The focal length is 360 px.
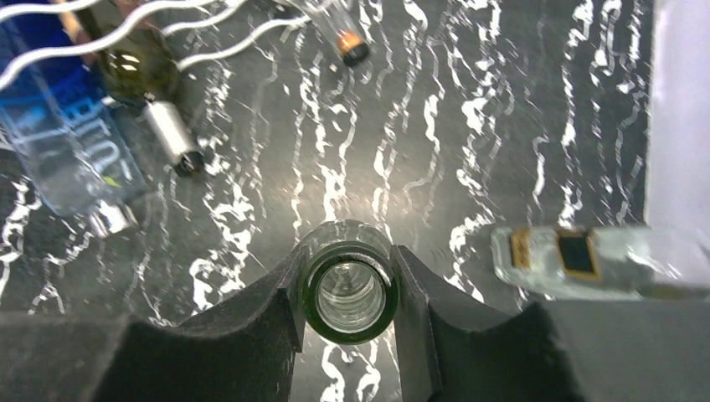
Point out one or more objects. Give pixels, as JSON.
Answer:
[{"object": "clear bottle", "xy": [603, 260]}]

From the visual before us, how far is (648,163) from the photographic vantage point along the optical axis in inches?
18.06

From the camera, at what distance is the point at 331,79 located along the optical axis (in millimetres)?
414

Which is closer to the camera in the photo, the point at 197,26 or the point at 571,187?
the point at 197,26

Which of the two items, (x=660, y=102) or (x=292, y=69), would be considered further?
(x=660, y=102)

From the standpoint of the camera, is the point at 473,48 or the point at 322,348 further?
the point at 473,48

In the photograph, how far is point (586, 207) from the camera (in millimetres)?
444

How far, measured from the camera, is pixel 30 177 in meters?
0.36

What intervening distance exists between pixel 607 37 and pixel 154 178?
0.57 meters

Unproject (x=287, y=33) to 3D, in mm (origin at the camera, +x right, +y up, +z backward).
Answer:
(-77, 194, -410)

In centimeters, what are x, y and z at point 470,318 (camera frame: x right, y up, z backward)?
(2.3, -2.3, -7.2)

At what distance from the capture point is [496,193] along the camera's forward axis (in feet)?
1.42

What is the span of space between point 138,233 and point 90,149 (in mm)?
95

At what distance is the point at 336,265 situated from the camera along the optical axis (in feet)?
0.42

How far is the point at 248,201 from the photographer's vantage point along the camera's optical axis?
0.40m

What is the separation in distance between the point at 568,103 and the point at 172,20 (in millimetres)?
476

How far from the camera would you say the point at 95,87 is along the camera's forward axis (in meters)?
0.36

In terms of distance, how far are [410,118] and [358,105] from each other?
6.2 centimetres
